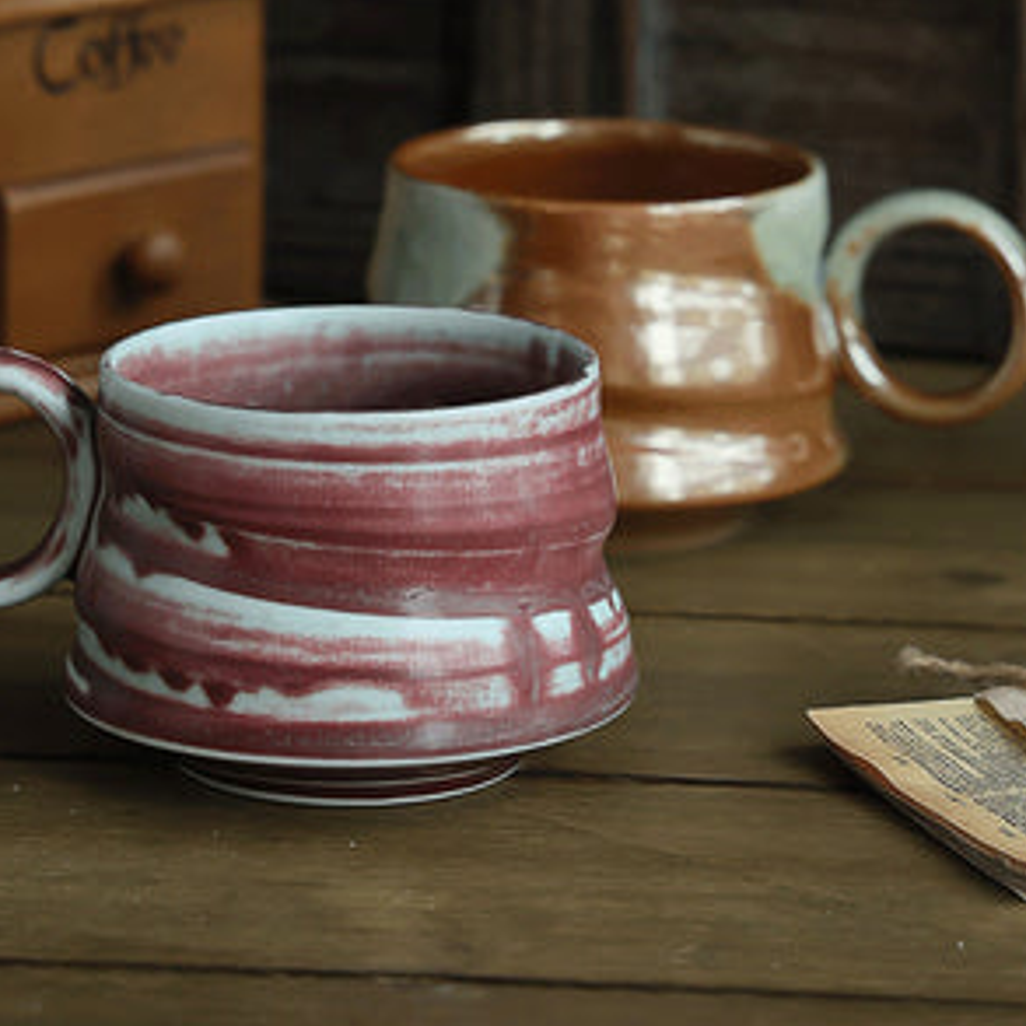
The length of the brown glazed mug at [684, 295] is about 5 inches.
Between the grinder drawer and the brown glazed mug at [684, 295], the greater distance from the camera belongs to the grinder drawer.
In the real scene, the pink ceramic mug at [313, 541] and the brown glazed mug at [684, 295] are separated by 6 inches, point to point.
The Euclidean distance from the stoneware mug rim at [327, 418] to the grinder drawer at [120, 250] measures 11 inches.
The estimate for the length of the stoneware mug rim at [327, 418] is 3 inches.
Looking through the camera, the pink ceramic mug at [313, 541] is about 31 inches away.
The camera is separated from the stoneware mug rim at [327, 418] by 31 inches.
